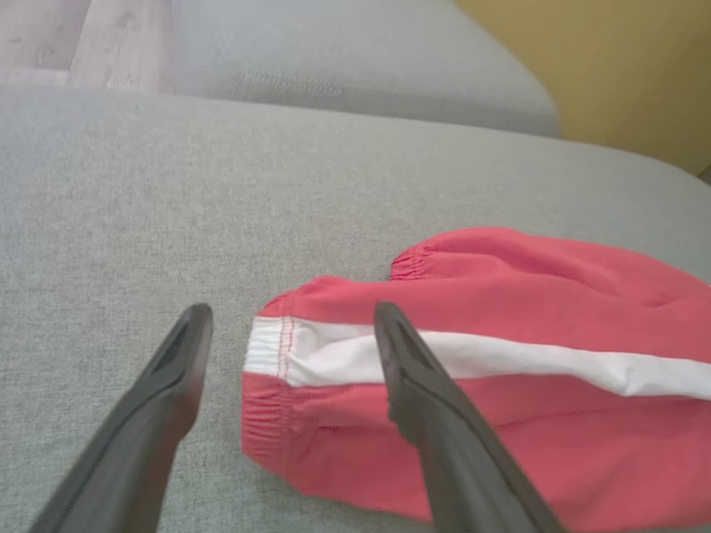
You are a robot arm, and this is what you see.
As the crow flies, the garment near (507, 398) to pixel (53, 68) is 121.6 centimetres.
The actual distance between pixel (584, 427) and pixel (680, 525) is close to 5.6 centimetres.
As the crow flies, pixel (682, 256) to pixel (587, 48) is 49.9 centimetres.
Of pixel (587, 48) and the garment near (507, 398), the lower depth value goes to the garment near (507, 398).
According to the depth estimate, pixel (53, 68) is 90.7 centimetres from the camera.
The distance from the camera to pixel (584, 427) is 19.2 centimetres.
